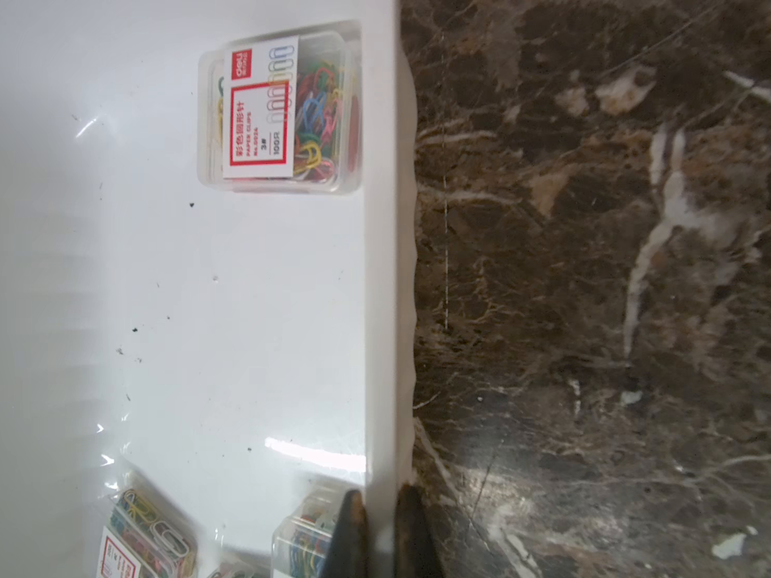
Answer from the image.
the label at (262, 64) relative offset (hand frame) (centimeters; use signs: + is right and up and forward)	-5, 11, 10
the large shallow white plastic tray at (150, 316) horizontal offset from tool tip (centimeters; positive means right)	-12
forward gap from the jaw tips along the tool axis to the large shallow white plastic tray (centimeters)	10
